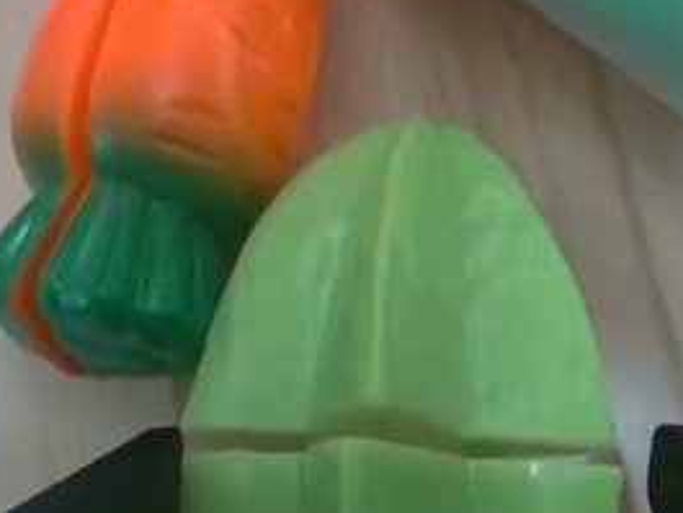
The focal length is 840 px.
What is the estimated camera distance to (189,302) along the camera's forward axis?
102 mm

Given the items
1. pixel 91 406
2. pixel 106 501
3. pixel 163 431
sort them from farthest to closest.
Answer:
1. pixel 91 406
2. pixel 163 431
3. pixel 106 501

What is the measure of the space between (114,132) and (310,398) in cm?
4.1

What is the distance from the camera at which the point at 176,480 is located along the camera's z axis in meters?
0.098

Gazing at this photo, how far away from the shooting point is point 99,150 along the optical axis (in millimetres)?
104

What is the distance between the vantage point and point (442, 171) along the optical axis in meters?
0.099

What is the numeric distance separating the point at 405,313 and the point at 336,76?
6.6 centimetres

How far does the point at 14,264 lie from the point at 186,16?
3.7 centimetres

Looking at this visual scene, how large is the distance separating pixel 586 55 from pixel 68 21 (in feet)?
0.273

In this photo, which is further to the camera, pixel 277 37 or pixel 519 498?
pixel 277 37

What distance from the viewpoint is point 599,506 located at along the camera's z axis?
0.089 m

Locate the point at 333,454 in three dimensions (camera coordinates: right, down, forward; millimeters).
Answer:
(-1, 20, 85)

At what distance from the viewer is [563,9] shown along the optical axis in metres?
0.133

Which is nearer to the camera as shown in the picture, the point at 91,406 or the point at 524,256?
the point at 524,256

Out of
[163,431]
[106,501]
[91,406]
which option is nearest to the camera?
[106,501]

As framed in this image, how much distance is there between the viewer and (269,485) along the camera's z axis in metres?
0.088

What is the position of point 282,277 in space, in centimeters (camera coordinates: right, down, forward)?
(-0.7, 0.2, 9.5)

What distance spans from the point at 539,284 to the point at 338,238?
0.023 metres

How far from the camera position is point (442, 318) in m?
0.090

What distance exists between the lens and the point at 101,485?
0.274ft

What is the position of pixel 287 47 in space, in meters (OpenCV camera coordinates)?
(-0.007, -0.026, 0.109)
